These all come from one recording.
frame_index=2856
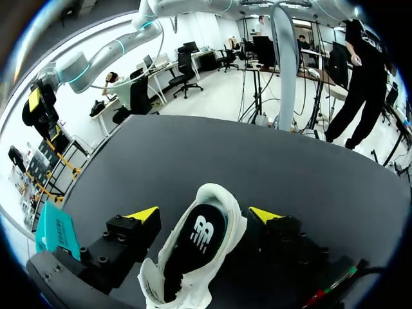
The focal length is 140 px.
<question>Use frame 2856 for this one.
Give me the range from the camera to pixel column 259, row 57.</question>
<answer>0.798 meters.</answer>
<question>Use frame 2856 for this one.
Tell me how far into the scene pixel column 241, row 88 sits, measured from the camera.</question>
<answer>2.282 meters.</answer>
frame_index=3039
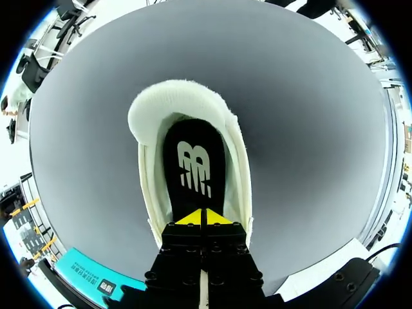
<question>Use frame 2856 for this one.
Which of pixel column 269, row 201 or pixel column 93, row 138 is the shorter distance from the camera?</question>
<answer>Pixel column 269, row 201.</answer>
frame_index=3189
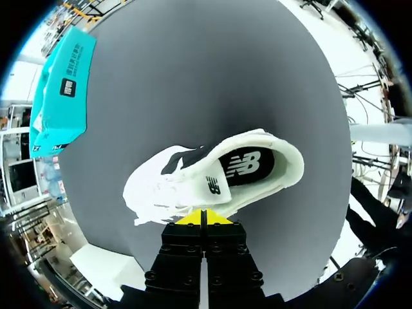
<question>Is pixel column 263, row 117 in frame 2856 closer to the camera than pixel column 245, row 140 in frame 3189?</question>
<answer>No.</answer>
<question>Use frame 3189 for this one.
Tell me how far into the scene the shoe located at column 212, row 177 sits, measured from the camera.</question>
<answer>0.153 meters.</answer>
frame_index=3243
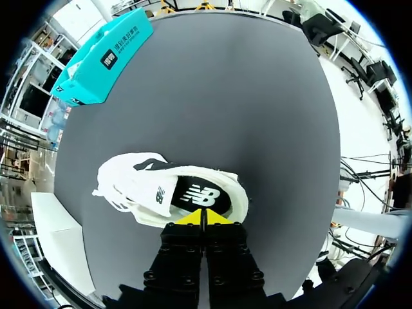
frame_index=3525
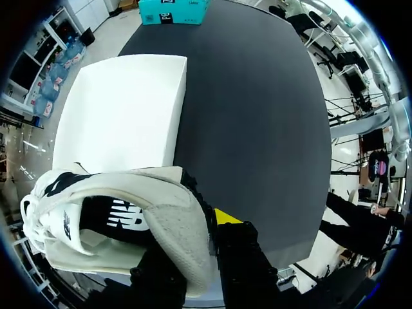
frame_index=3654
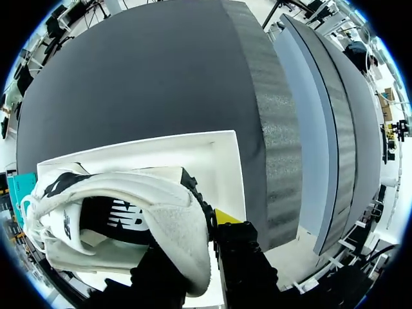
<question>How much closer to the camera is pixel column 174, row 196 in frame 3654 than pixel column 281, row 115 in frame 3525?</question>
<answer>0.321 meters.</answer>
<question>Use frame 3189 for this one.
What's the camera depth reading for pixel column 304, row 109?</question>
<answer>0.208 meters.</answer>
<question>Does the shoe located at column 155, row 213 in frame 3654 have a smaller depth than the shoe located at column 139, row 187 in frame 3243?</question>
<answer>Yes.</answer>
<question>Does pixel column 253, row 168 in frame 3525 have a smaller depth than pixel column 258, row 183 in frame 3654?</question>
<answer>No.</answer>
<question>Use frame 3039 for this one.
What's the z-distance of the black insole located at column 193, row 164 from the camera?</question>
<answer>0.124 meters.</answer>
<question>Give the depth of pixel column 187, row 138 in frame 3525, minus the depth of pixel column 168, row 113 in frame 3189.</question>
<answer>0.116 meters.</answer>
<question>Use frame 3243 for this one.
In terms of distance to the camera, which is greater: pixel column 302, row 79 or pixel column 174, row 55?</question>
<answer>Pixel column 174, row 55.</answer>
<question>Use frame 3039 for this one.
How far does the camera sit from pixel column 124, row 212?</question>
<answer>0.190 meters.</answer>
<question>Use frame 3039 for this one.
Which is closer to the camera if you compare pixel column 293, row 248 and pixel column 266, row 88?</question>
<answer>Pixel column 266, row 88.</answer>
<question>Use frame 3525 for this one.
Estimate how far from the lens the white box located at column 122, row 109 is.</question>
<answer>0.200 meters.</answer>
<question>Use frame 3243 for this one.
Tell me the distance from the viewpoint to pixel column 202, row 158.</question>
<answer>0.254 meters.</answer>
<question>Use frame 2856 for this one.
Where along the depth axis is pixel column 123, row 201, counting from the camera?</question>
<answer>0.337 meters.</answer>
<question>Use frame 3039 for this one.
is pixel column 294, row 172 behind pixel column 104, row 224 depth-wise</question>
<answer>No.</answer>
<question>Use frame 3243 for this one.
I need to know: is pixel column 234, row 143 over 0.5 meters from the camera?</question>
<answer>No.</answer>
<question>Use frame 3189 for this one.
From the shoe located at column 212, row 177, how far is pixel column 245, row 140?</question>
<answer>0.056 meters.</answer>
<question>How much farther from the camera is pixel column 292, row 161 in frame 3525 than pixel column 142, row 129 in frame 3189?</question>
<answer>0.148 meters.</answer>
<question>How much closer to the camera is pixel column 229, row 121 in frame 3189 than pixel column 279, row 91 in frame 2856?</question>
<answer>1.689 meters.</answer>
